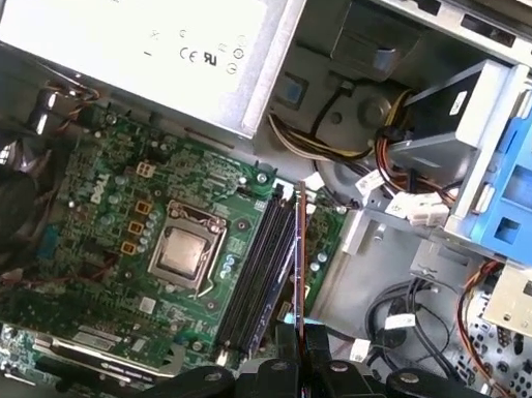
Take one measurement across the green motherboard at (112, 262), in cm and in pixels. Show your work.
Physical size: about 17.5 cm
Edge pixels: (81, 345), (162, 132)
Apparent size = sqrt((162 - 81)^2 + (345 - 132)^2) = 228 px
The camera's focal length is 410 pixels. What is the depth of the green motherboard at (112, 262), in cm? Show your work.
Depth = focal length * physical size / apparent size = 410 * 17.5 / 228 = 31.5 cm
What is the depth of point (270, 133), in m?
0.35
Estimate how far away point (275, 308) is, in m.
0.35
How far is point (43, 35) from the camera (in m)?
0.19
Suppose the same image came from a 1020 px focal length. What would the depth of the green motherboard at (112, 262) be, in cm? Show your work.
Depth = focal length * physical size / apparent size = 1020 * 17.5 / 228 = 78.3 cm
